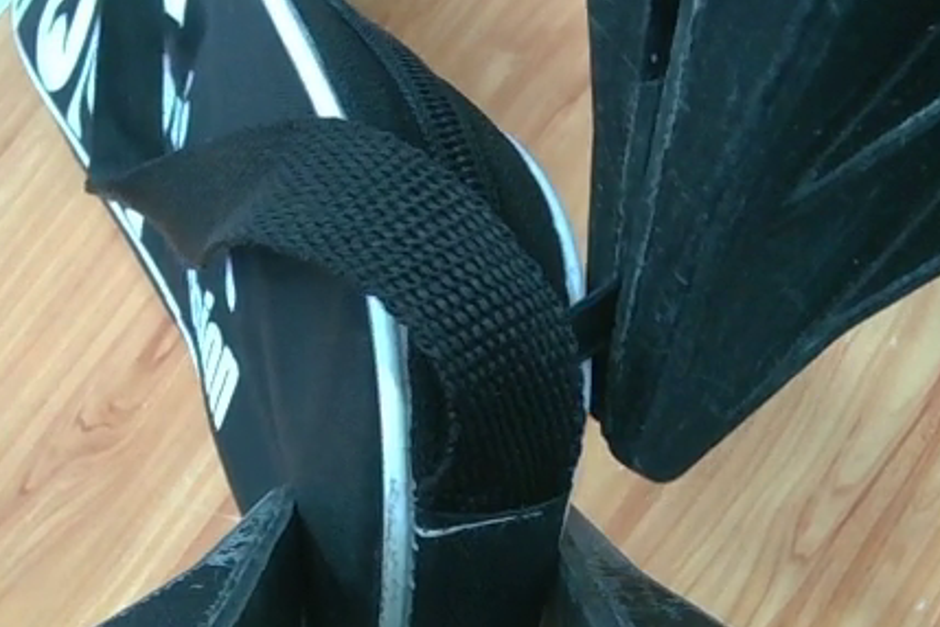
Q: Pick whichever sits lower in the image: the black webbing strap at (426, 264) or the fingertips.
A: the fingertips
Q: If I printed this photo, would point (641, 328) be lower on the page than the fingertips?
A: no
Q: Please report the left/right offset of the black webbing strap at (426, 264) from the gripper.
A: 0.1cm right
